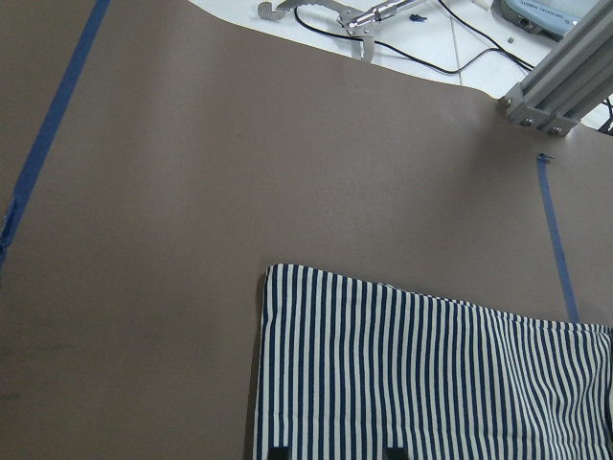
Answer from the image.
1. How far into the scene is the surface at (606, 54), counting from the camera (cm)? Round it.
35
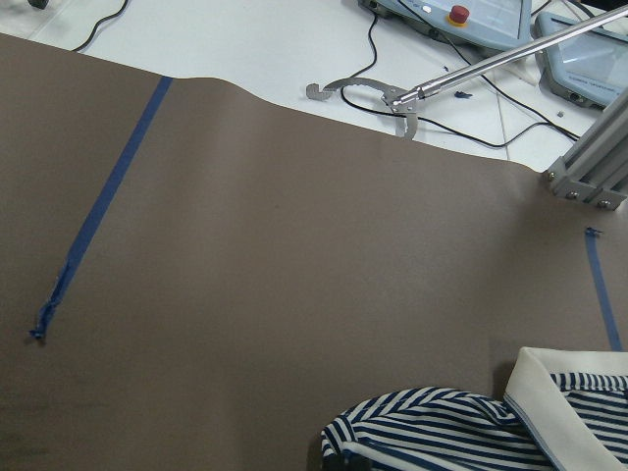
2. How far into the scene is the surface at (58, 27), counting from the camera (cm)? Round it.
57
